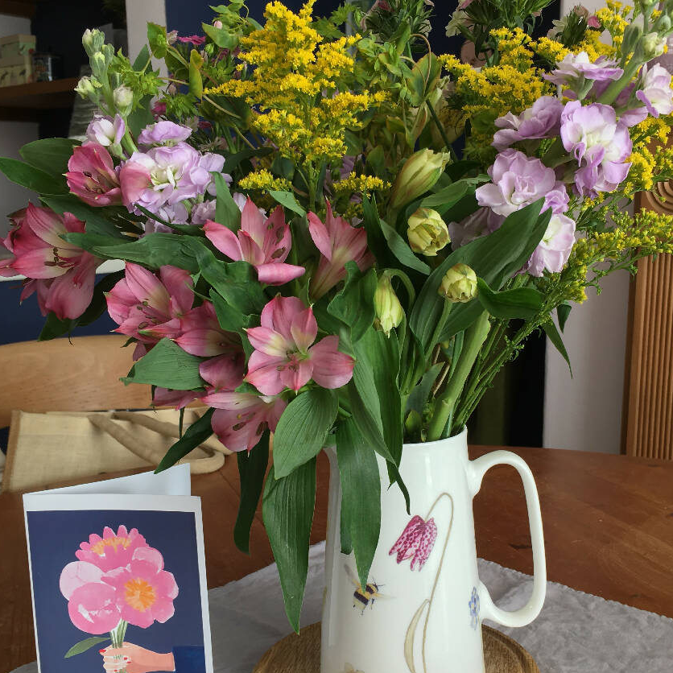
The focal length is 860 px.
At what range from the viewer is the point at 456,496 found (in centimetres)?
58

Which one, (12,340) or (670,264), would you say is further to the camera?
(12,340)

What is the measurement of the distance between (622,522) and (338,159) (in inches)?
24.3

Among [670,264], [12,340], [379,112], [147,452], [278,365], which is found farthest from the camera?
[12,340]

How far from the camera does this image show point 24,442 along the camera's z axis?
114cm

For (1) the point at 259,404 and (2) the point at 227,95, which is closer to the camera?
(1) the point at 259,404

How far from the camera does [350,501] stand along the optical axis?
1.62 ft

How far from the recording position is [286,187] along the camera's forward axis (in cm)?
50

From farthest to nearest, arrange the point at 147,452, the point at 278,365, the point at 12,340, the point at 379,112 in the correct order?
the point at 12,340 → the point at 147,452 → the point at 379,112 → the point at 278,365

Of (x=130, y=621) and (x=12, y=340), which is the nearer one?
(x=130, y=621)

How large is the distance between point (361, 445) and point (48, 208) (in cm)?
24

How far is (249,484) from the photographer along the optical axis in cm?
54

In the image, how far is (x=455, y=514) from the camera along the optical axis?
58cm

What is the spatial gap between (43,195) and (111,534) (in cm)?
23

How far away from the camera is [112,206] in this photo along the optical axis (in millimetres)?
530

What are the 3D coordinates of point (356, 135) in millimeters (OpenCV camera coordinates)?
(13, -135, 581)

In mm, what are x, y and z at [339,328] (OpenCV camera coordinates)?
(2, -4, 454)

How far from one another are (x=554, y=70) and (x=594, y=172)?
7 centimetres

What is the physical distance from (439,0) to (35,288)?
2.89 meters

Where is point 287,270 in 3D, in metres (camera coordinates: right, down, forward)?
(-0.02, -0.03, 0.43)

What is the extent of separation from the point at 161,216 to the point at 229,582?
46 centimetres

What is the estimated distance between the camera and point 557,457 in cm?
116

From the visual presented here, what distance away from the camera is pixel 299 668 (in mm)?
662
